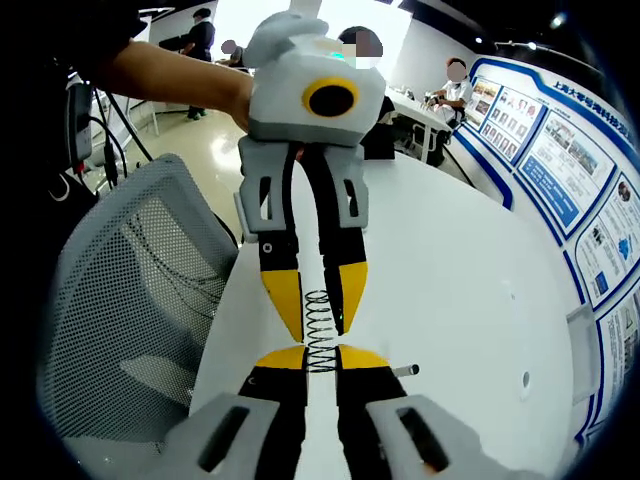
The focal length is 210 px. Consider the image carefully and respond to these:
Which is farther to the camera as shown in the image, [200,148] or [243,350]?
[200,148]

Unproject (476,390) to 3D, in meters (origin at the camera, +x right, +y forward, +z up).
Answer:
(0.242, 0.208, -0.227)

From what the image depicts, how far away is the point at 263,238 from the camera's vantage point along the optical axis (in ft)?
0.383

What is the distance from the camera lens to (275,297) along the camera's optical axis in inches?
4.61

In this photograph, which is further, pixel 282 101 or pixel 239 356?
pixel 239 356

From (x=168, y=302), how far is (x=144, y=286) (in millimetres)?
38

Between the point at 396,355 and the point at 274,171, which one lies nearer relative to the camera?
the point at 274,171

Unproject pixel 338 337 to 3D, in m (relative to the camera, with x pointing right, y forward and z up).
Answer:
(0.018, 0.236, -0.108)

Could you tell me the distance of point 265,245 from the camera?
117mm

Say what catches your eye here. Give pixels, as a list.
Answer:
- spring [320,335]

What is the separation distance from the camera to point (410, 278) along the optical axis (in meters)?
0.315

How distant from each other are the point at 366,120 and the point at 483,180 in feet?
11.121

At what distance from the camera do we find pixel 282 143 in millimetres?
122

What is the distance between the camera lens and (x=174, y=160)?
165 mm

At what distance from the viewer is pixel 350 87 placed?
81 millimetres

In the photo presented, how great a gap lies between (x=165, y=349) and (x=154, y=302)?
5.9cm

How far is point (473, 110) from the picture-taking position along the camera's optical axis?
8.174ft

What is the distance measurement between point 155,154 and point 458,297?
262.6 centimetres
